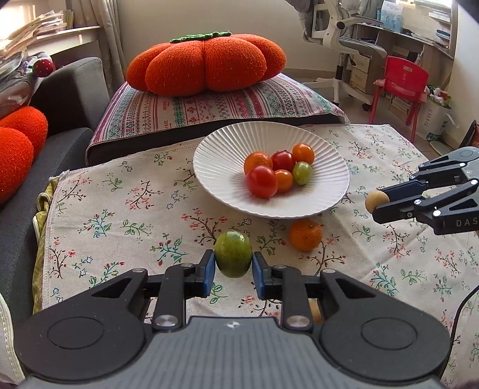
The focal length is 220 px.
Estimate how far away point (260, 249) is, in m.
0.246
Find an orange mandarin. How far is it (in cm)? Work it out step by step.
Position in the image: (305, 234)
Edges: (295, 248), (314, 220)
Span in pixels = √((314 - 295)² + (248 - 220)²) = 34 px
True span ≈ 3.6 cm
Distance from the camera = focal length · true span / span in pixels = 220 · 3.6 / 34 = 23.3 cm
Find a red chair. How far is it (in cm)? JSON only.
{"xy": [401, 81], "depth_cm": 90.4}
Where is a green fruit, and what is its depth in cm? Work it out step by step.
Position in the image: (233, 253)
Edges: (229, 230), (238, 277)
Span in pixels = √((238 - 229)² + (277 - 230)²) = 48 px
True span ≈ 3.3 cm
Distance from the camera = focal length · true span / span in pixels = 220 · 3.3 / 48 = 15.1 cm
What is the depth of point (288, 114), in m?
0.414
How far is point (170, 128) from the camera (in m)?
0.372
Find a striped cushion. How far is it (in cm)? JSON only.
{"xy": [210, 105], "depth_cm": 39.9}
